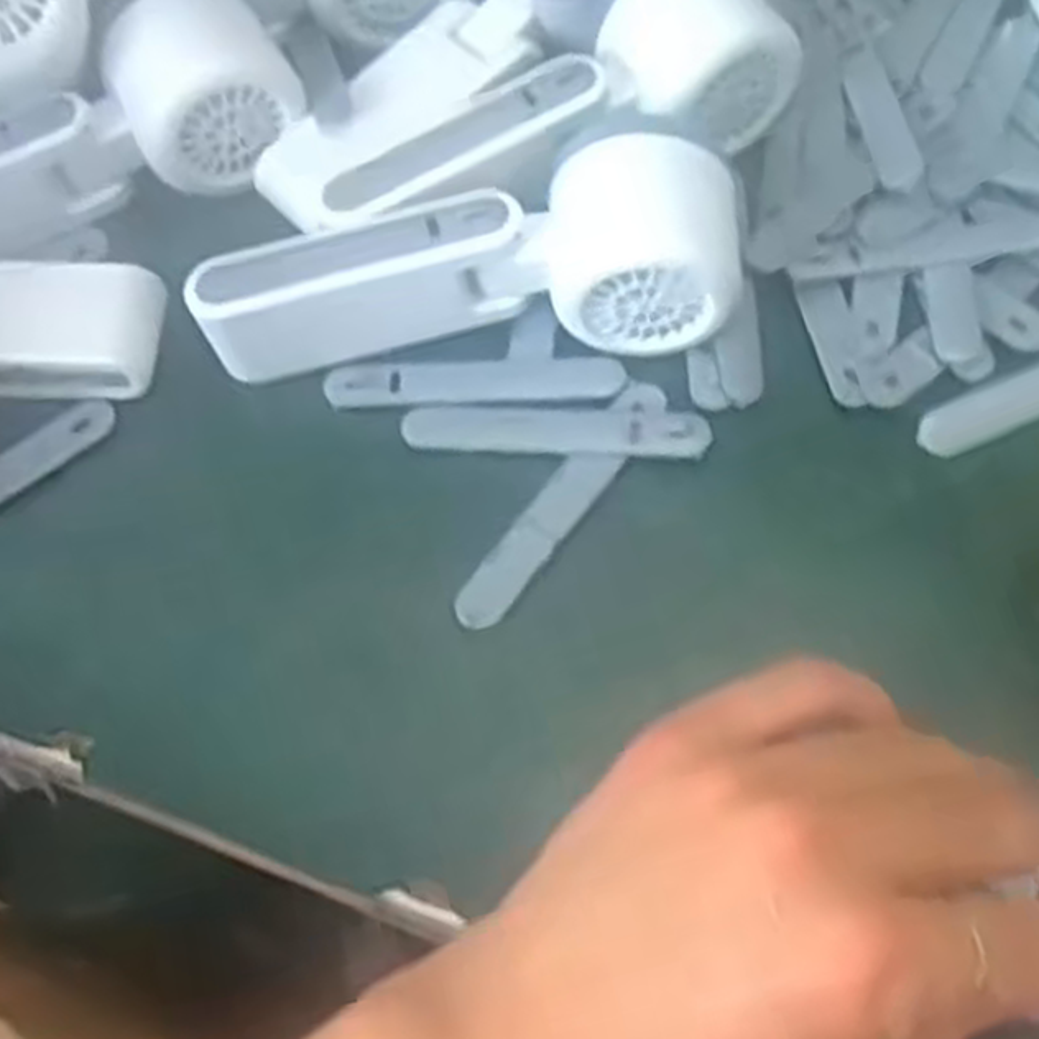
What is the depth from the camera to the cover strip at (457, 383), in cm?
41.6
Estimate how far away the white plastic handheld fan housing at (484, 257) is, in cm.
40.6
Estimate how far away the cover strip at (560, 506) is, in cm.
39.4
